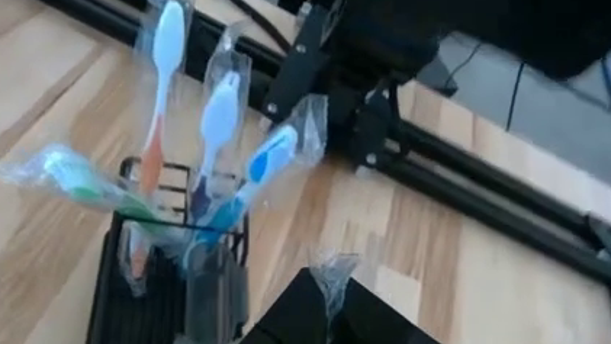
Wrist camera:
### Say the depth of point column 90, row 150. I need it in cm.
37.0

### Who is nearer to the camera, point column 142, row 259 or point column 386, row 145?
point column 142, row 259

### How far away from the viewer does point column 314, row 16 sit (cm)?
54.5

